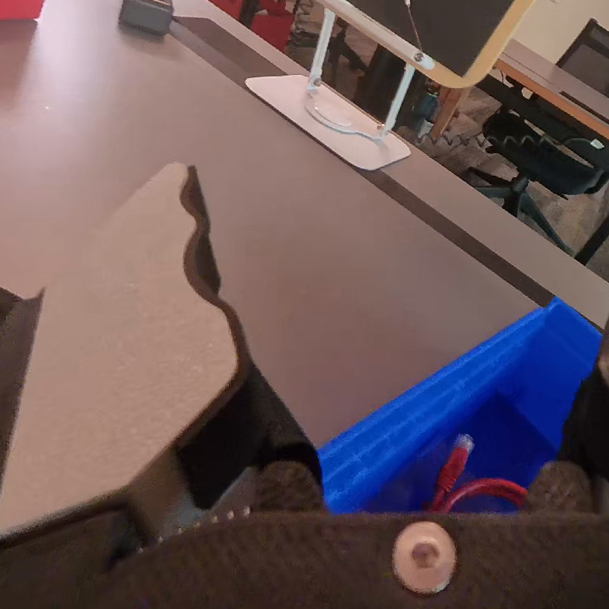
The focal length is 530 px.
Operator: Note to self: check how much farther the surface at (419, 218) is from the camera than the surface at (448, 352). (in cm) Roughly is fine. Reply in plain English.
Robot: My estimate is 16 cm.
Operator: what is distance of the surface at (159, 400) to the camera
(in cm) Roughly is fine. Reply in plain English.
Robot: That's 8 cm.
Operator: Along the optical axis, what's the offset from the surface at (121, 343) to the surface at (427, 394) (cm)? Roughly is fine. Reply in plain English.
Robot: It's 22 cm deeper.
